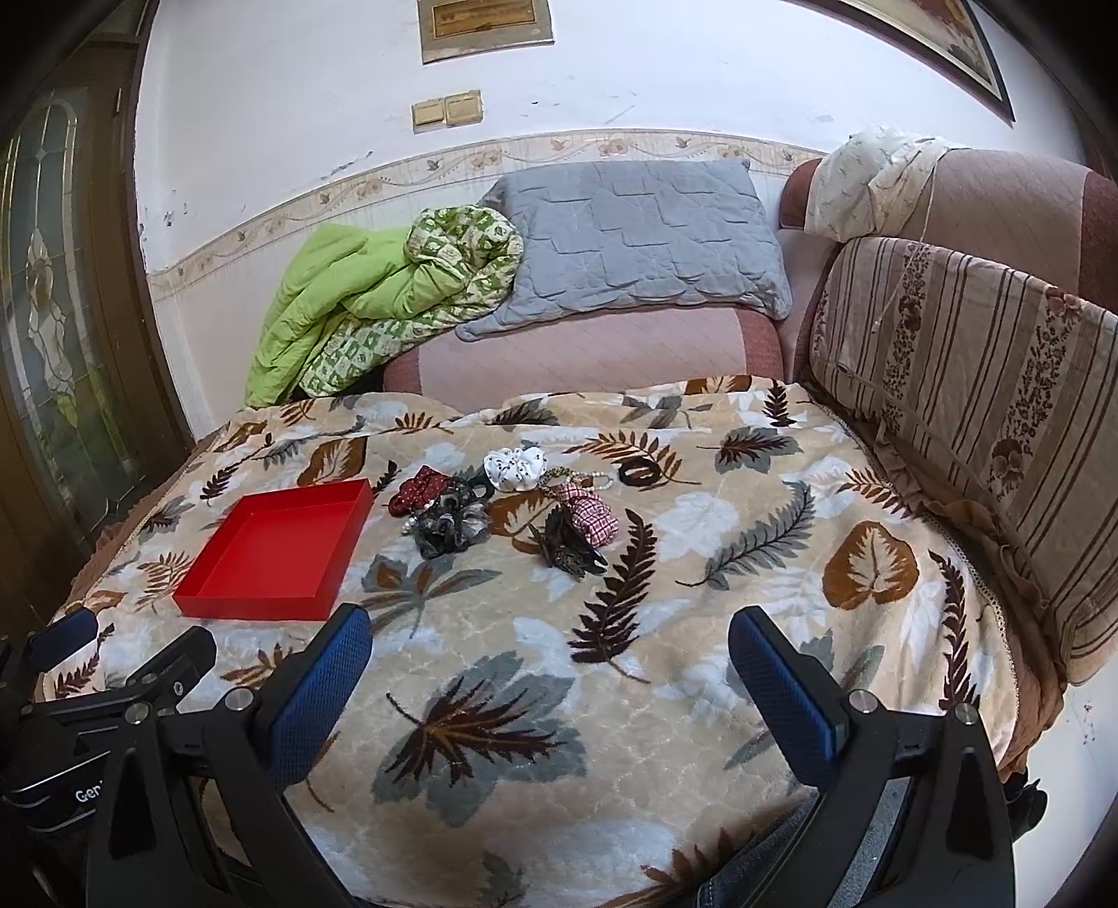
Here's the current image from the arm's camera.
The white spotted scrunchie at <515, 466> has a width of 0.08 metres.
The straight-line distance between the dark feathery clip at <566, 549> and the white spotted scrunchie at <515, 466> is 0.16 metres.
